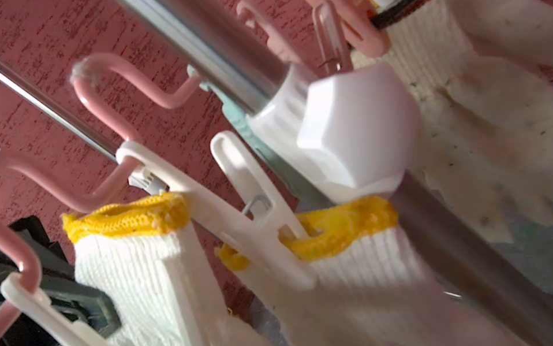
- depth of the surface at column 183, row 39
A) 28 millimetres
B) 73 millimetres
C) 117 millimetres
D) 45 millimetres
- C
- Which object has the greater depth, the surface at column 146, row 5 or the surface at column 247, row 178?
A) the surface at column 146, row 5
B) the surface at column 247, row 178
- B
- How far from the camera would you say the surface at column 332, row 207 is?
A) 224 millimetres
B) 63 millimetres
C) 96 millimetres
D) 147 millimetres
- D
